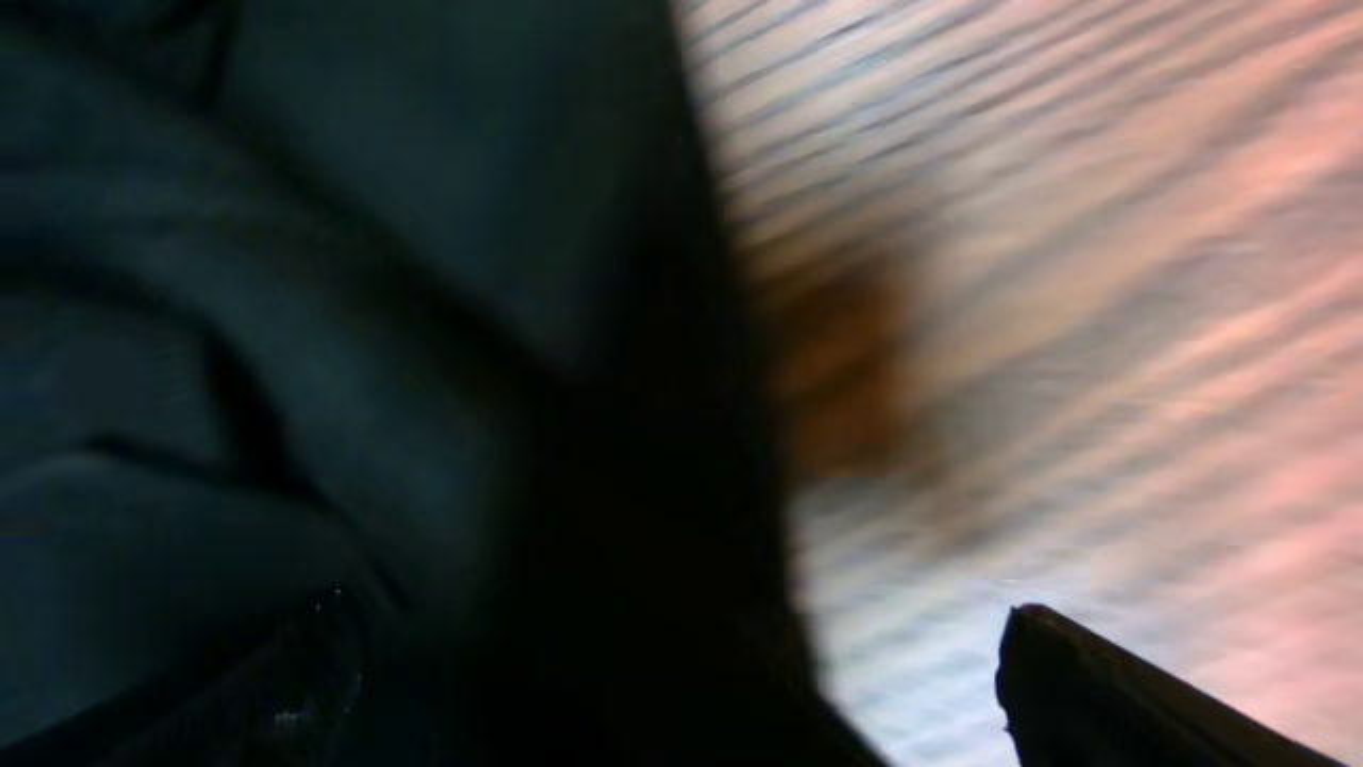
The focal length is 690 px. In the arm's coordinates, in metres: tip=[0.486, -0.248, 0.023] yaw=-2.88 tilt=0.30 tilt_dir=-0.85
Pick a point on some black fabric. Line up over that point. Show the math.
Black fabric: pixel (386, 363)
Where the gripper would land: (697, 554)
Offset right in the picture ≈ -0.054 m
Offset up in the picture ≈ 0.032 m
Picture right, in the arm's axes = (cos(yaw), sin(yaw)) = (cos(-2.88), sin(-2.88)) = (-0.966, -0.259)
Picture up, in the arm's axes = (-sin(yaw), cos(yaw)) = (0.259, -0.966)
Move = offset right · picture right + offset up · picture up = -0.054 · (-0.966, -0.259) + 0.032 · (0.259, -0.966) = (0.060, -0.017) m
New position = tip + move = (0.486, -0.248) + (0.060, -0.017) = (0.546, -0.265) m
Distance to move = √(0.060² + (-0.017)²) = 0.062 m
Lined up to begin with (within 0.02 m)? 0.062 ≥ 0.02, so no
